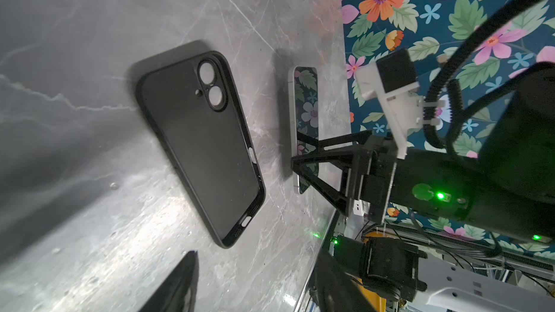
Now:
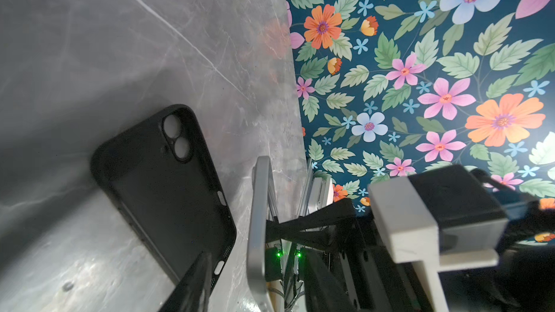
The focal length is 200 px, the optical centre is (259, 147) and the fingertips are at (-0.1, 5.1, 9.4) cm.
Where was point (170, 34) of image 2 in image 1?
out of view
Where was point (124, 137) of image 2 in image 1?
[164, 72]
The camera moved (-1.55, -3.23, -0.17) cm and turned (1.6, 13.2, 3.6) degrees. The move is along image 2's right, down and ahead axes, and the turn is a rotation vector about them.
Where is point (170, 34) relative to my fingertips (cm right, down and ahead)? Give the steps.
Match in image 1: out of view, so can't triangulate
Estimated depth ≈ 15.1 cm
Right of the camera ≈ -6.7 cm
Down from the camera ≈ -8.0 cm
Offset = (right, down, depth) - fingertips = (-6.7, -8.0, 15.1) - (-0.1, 5.1, 9.4) = (-6.6, -13.1, 5.7) cm
Would closing now pinch that exact spot? no
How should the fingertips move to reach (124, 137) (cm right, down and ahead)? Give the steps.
Match in image 1: (164, 72)
Lens distortion: small
With the camera's turn undone = (164, 72) rotated by (-1.6, -13.2, -3.6) degrees = (95, 76)
Disparity in y = 76 - 137 = -61 px
Pixels from centre = 76 - 147 = -71 px
Depth = (focal length × move down - pixels from centre × move ahead) / disparity = (200 × (-3.23) - (-71) × (-0.17)) / (-61) = (-646 - 12.07) / (-61) = -658.07 / (-61) = 10.8 cm
Right of the camera = (x - centre x) × depth / focal length = (124 - 259) × 10.8 / 200 = -7.3 cm
Down from the camera = (y - centre y) × depth / focal length = (137 - 147) × 10.8 / 200 = -0.5 cm
Offset = (right, down, depth) - fingertips = (-7.3, -0.5, 10.8) - (-0.1, 5.1, 9.4) = (-7.2, -5.6, 1.4) cm
Would closing now pinch that exact spot? no
